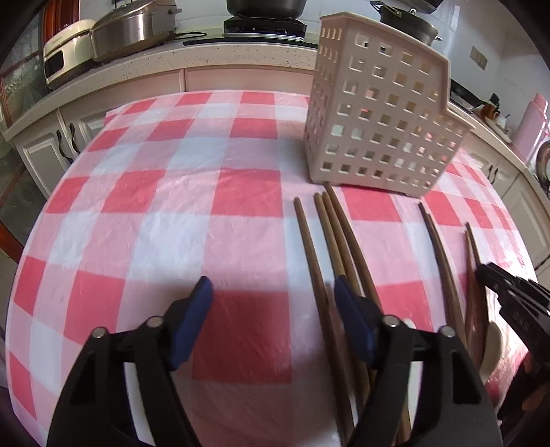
(1) What depth does the camera see point (431,284) at? (Unit: centimeters)
Solution: 13.8 centimetres
(2) Point (373,117) — depth? (Unit: centimeters)
Solution: 13.0 centimetres
(3) In this picture, how far from the camera is point (434,204)? (Unit: centimeters)
Solution: 20.0 centimetres
